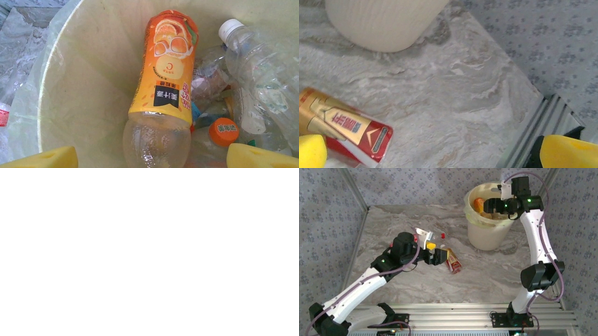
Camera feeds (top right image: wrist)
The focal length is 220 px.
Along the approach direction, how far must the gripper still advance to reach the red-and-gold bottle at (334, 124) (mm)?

about 146 millimetres

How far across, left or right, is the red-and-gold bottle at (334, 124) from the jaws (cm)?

left 12.6 centimetres

